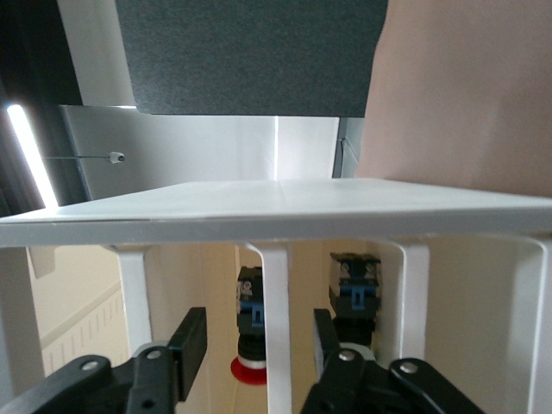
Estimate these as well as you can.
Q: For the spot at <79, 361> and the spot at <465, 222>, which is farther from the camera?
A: The spot at <465, 222>.
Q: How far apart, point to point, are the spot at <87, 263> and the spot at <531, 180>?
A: 29.0 centimeters.
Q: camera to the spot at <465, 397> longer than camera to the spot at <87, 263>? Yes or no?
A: No.
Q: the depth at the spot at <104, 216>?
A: 14.9 centimeters.
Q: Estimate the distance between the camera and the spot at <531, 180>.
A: 20.8 centimeters.
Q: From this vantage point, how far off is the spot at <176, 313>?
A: 19.0 centimeters.
